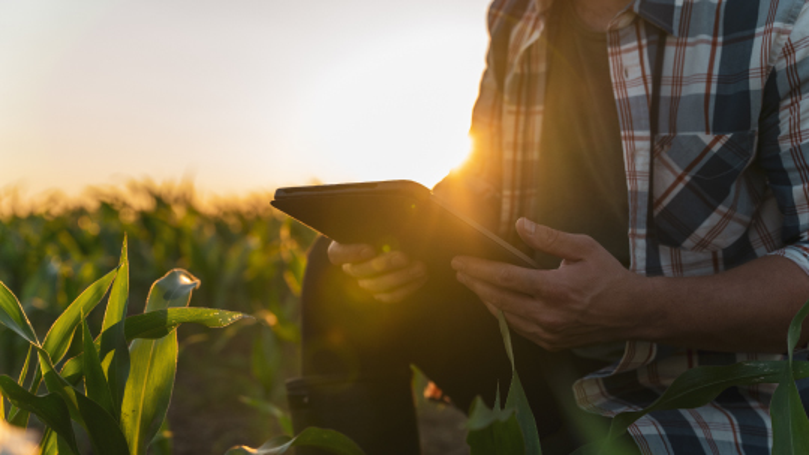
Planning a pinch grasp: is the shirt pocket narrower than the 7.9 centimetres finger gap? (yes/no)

No.

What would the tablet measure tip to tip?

24 centimetres.

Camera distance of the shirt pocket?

73 centimetres.

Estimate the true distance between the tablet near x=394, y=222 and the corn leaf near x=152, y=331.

23 centimetres.

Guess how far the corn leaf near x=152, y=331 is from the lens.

52 centimetres.

